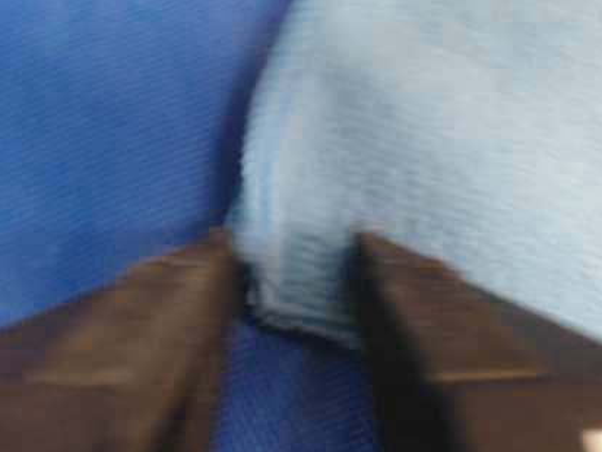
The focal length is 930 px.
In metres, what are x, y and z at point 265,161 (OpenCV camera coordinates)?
(-0.006, -0.011, 0.163)

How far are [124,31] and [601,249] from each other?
9.0cm

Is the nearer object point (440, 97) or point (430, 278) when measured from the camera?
point (430, 278)

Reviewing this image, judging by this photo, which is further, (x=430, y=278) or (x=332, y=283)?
(x=332, y=283)

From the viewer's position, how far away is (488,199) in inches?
6.41

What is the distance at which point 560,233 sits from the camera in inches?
6.36

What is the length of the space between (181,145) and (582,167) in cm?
7.0

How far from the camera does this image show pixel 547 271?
0.526 feet

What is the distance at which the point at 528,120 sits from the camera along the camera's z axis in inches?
6.55

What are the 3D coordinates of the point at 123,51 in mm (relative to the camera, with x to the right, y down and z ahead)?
(-30, -29, 156)

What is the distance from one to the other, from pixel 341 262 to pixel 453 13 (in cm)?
5.2

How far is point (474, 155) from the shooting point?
0.165 meters

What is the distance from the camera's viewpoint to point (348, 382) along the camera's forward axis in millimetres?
157

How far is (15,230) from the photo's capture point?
0.486 feet

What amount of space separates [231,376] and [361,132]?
49mm

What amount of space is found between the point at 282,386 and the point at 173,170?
4.0 centimetres

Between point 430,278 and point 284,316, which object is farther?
point 284,316

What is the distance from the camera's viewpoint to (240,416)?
148mm

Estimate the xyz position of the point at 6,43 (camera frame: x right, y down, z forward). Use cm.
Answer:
(-5.0, -3.1, 15.8)

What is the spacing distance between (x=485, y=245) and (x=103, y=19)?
0.076 m

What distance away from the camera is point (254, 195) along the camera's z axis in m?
0.161
